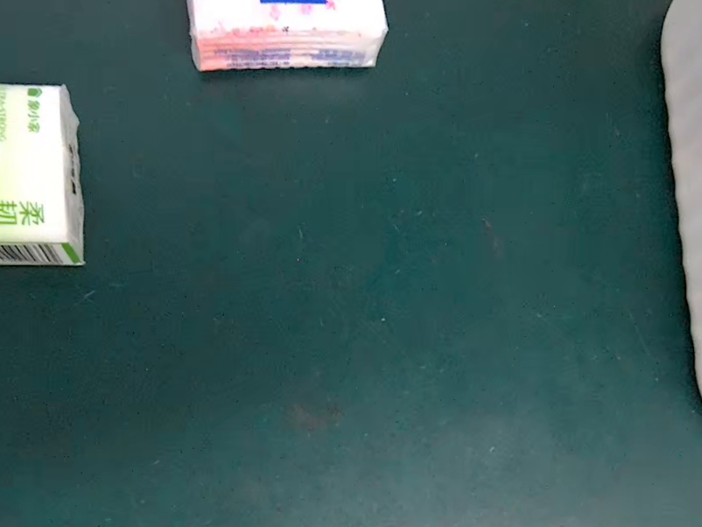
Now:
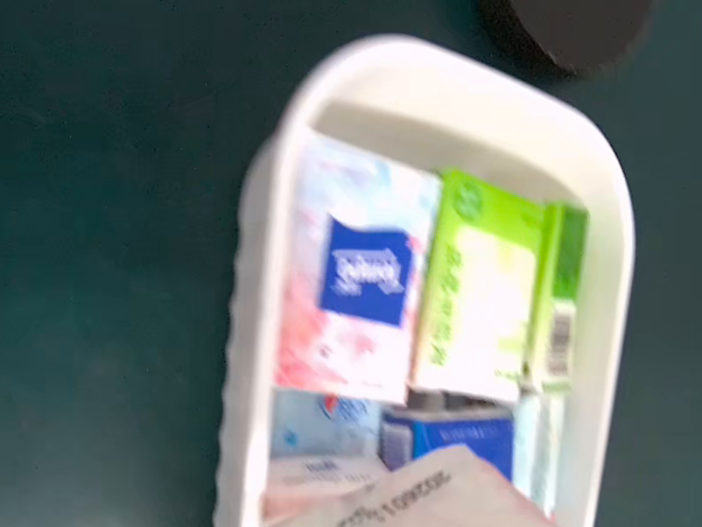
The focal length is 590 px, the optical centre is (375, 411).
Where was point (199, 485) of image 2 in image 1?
[670, 282]
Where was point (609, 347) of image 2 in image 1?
out of view
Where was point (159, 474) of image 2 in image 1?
[640, 274]
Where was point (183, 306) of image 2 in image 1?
[633, 143]
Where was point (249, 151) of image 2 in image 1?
[655, 24]
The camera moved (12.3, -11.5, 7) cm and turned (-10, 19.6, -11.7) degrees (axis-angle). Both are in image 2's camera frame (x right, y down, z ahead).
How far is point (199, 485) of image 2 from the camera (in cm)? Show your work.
Same point in image 1: (670, 282)
Lens distortion: small, but non-square pixels can throw off triangulation
Estimated depth ~ 22.9 cm
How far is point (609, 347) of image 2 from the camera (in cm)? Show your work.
Same point in image 1: out of view, so can't triangulate
Estimated depth ~ 25.1 cm
